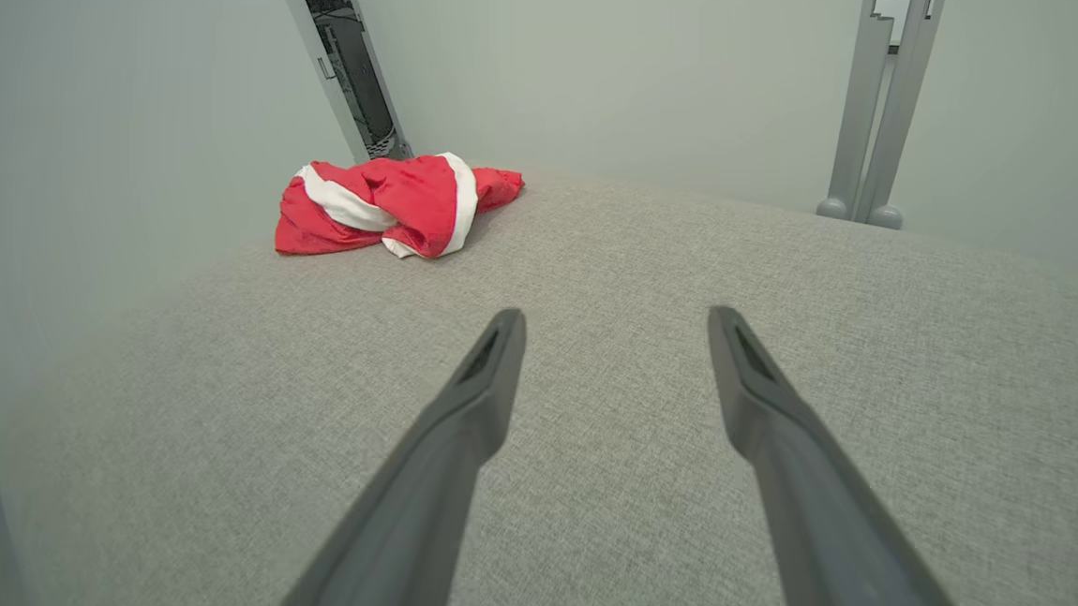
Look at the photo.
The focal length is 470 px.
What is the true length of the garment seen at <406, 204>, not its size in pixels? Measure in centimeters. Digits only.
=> 20.9
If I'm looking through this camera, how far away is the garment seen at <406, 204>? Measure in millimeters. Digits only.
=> 363
